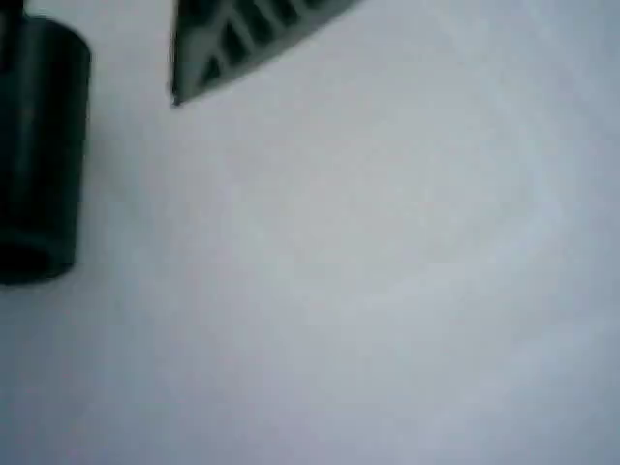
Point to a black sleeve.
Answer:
(39, 156)

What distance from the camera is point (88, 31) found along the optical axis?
15.3 centimetres

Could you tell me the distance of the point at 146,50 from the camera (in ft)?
0.507
